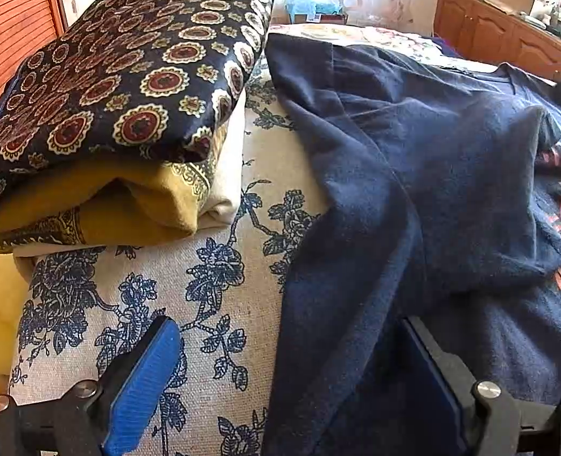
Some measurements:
Need to know how much deeper the spot at (512, 106) is than the spot at (427, 271).
a. 0.058 metres b. 0.096 metres c. 0.159 metres
-> a. 0.058 metres
How far does the spot at (345, 238) lie from the point of view of this shot?
a. 0.130 metres b. 0.080 metres
-> a. 0.130 metres
Between the spot at (345, 238) and the spot at (512, 106), how far is it?
a. 0.081 metres b. 0.169 metres c. 0.056 metres d. 0.117 metres
-> b. 0.169 metres
Distance of the spot at (47, 378) from the lens?
a. 0.832 metres b. 0.202 metres c. 0.410 metres d. 0.100 metres
-> d. 0.100 metres
Tell me the distance from the viewpoint to the spot at (194, 68).
a. 0.054 metres b. 0.180 metres c. 0.329 metres d. 0.098 metres
-> d. 0.098 metres
Estimate how far from the lens the spot at (324, 240) is.
a. 0.131 metres b. 0.272 metres c. 0.031 metres d. 0.064 metres
-> a. 0.131 metres
Given 0.3 metres, is the spot at (229, 201) nearer the camera than that?
a. No b. Yes
-> b. Yes
